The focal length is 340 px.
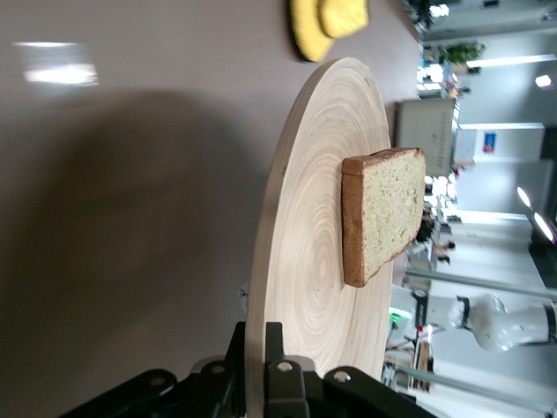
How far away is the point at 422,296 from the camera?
117.6 cm

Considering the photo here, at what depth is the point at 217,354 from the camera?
29.8cm

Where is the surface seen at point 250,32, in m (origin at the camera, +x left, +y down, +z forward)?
(0.025, -0.159, 0.308)

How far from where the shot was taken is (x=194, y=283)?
0.264m

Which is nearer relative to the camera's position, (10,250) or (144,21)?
(10,250)

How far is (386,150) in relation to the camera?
1.107ft

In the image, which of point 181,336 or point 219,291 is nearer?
point 181,336

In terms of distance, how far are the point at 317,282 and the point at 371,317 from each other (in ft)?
0.415

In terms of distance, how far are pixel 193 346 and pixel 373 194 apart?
18.7 centimetres

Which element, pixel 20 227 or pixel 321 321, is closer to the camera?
pixel 20 227

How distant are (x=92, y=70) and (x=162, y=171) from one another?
0.232 ft

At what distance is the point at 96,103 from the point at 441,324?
4.057 ft

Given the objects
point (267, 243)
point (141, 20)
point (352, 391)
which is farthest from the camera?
point (141, 20)

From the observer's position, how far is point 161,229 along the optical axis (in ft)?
0.755

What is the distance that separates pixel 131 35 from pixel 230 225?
0.527 ft

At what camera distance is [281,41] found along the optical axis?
1.191ft

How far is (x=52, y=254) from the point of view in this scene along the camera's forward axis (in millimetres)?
166

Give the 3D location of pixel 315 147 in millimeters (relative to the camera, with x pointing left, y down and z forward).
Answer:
(-24, -39, 221)

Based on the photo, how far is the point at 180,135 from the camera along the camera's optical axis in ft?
0.783

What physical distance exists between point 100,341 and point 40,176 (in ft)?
0.318

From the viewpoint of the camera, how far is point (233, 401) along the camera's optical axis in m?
0.119

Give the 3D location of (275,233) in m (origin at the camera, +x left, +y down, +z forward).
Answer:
(0.001, 0.010, 0.135)

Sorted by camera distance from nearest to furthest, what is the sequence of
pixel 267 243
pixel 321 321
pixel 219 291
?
pixel 267 243
pixel 321 321
pixel 219 291
